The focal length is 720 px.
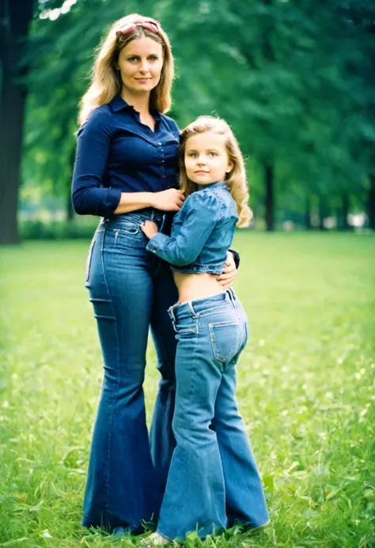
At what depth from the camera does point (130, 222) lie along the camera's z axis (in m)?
3.07

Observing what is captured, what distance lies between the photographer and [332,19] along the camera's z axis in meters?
23.0

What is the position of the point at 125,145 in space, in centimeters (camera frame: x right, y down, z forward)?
(-26, -54, 303)

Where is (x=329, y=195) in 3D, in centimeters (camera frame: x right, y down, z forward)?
(727, -401, 3684)

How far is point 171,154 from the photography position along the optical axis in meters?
3.14

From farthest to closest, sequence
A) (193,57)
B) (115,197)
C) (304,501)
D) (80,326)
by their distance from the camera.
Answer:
(193,57) > (80,326) > (304,501) > (115,197)

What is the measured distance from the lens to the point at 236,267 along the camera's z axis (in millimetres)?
3223

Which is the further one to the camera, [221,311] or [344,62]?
[344,62]

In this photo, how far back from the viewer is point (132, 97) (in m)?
3.17

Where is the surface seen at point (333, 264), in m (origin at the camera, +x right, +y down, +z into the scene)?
(3.43, -0.22, 16.94)

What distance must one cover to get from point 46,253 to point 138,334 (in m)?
17.9

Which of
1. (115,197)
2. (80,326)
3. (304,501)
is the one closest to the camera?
(115,197)

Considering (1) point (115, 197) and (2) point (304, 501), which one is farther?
(2) point (304, 501)

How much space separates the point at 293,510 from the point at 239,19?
22298 mm

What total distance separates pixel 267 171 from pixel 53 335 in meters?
24.0

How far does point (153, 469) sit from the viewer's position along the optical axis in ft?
10.7

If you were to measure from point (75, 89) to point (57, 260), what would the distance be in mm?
6535

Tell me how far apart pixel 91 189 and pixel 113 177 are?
0.16 m

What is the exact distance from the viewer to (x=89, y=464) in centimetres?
326

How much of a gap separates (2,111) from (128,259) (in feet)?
64.4

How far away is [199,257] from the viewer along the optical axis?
3.01 meters

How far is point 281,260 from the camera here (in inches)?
699

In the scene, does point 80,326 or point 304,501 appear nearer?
point 304,501
